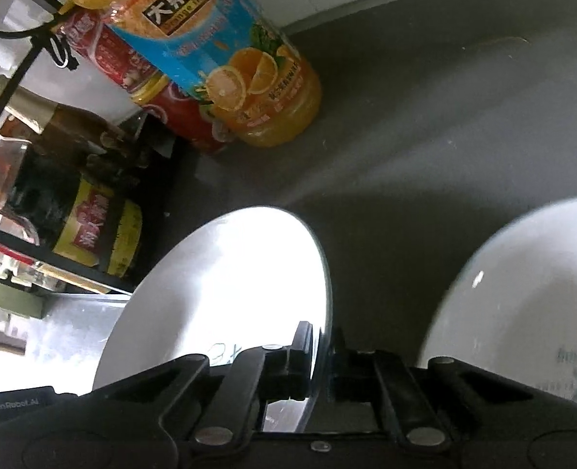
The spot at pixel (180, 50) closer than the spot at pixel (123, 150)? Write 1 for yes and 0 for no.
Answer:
1
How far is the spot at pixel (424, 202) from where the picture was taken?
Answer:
8.0 inches.
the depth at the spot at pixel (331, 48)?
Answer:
10.4 inches.
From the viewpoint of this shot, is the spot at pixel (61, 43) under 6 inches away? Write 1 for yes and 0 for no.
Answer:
0
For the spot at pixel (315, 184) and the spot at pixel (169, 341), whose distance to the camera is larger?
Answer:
The spot at pixel (315, 184).
